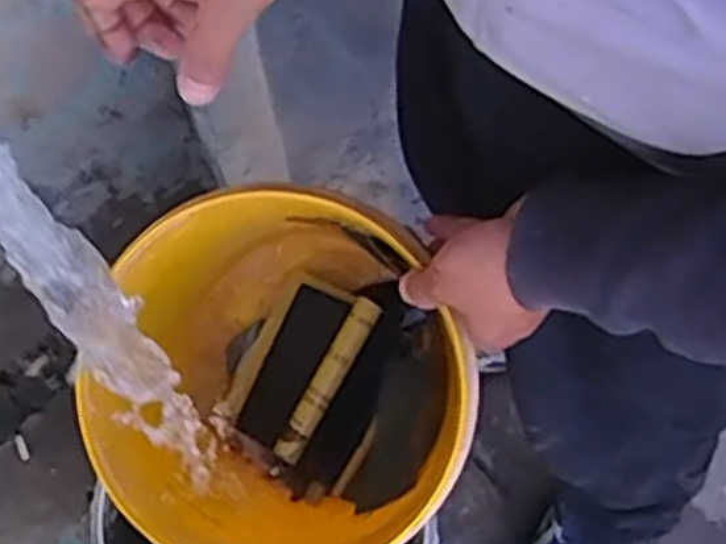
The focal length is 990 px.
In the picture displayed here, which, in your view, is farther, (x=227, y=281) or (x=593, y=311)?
(x=227, y=281)

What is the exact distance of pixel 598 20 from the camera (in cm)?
37.6

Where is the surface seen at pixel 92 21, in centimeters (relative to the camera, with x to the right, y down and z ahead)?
(-13.5, -12.5, 48.8)

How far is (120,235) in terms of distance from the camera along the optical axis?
3.669ft

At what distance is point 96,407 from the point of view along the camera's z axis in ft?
2.166

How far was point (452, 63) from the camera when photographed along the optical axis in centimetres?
66.6

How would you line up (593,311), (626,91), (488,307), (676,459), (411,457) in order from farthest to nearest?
(676,459) → (411,457) → (488,307) → (593,311) → (626,91)

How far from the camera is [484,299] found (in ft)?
1.836

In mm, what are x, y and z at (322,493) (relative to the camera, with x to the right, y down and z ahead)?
(-34, 178, 794)

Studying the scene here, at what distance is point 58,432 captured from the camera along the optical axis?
1.203 meters

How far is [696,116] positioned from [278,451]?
45.1cm

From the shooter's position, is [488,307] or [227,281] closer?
[488,307]

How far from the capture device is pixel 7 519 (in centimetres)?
116.7

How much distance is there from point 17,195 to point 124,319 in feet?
0.326

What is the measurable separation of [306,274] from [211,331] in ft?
0.327

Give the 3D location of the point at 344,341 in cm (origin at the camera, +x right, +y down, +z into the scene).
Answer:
(-1.5, 5.4, 76.7)

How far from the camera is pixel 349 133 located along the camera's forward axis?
4.291 feet

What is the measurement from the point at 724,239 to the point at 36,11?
1.798 feet

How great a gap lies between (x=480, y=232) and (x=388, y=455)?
284 mm

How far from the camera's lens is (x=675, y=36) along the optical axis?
35.8 centimetres

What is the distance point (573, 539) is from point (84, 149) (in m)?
0.672

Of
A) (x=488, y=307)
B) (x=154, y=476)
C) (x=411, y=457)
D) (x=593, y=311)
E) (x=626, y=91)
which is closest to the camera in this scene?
(x=626, y=91)

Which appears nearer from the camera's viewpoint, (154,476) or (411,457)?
(154,476)
